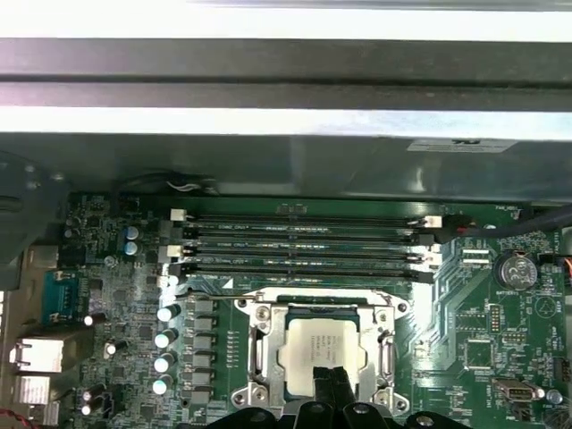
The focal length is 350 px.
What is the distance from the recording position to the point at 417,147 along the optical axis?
0.11 m

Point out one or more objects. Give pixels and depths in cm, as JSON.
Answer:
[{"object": "thin metal lever", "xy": [230, 297], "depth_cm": 20.7}, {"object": "silvery cpu cover", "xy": [258, 343], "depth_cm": 20.2}]

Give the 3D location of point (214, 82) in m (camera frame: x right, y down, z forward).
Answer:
(-0.014, -0.026, 0.068)

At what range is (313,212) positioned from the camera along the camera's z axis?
211 mm

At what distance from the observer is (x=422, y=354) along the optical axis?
0.20 m

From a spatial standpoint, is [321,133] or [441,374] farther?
[441,374]

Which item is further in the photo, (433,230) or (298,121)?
(433,230)

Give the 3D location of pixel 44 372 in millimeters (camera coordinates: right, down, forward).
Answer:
(-127, 80, 183)

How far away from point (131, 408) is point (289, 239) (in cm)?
13.6

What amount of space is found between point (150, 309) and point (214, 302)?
0.04 m

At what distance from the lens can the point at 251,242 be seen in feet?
0.69

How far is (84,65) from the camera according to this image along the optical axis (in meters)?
0.07

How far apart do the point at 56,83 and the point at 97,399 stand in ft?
0.63

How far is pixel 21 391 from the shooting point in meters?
0.18

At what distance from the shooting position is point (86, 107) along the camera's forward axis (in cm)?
6.8

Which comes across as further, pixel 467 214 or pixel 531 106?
pixel 467 214

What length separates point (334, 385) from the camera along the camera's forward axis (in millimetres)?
122

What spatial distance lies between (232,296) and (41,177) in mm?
113
